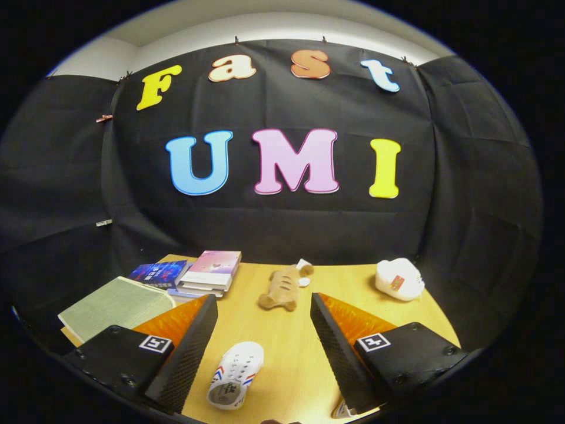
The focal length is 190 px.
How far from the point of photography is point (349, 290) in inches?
23.63

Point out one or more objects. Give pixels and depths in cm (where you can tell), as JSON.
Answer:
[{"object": "dark blue book", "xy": [159, 273], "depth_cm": 59.3}, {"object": "wooden table", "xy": [292, 365]}, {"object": "tan plush toy", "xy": [283, 287], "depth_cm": 54.8}, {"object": "small white shoe", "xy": [234, 375]}, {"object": "white plush toy", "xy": [399, 279], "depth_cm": 45.7}]

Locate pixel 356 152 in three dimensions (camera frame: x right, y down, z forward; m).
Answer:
(0.330, -0.302, 0.771)

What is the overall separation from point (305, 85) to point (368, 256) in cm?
98.6

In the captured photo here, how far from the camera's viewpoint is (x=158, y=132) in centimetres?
77.1

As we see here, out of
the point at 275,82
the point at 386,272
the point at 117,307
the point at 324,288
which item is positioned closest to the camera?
the point at 117,307

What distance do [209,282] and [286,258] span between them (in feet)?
1.456

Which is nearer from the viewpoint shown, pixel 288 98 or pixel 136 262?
pixel 288 98

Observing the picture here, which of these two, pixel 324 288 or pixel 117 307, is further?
pixel 324 288

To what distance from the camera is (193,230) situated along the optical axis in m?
0.892

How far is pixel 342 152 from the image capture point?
0.773 meters

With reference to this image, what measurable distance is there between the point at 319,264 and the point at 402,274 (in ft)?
1.512

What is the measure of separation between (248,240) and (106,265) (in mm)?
919

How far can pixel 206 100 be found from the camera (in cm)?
73.2

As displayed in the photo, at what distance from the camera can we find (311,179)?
80.6cm

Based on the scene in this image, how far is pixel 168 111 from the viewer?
74.2 centimetres

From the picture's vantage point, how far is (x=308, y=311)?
50.5 cm

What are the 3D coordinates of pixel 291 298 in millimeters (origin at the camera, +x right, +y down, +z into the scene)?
(29, 293, 518)
